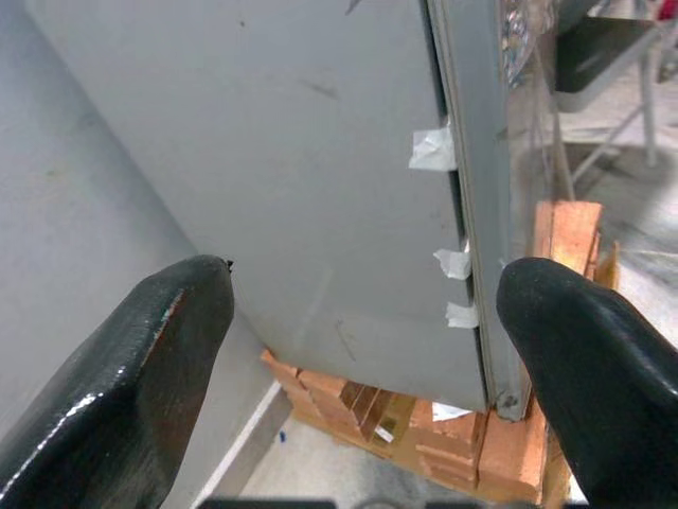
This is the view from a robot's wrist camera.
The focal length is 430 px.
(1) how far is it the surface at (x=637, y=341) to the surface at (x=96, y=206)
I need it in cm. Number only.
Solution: 63.4
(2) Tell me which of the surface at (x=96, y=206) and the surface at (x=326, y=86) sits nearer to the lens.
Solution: surface at (x=326, y=86)
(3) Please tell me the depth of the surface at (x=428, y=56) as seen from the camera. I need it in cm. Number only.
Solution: 27.6
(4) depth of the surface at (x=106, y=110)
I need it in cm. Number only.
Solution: 47.9
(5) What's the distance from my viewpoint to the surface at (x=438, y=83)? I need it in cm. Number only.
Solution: 28.7
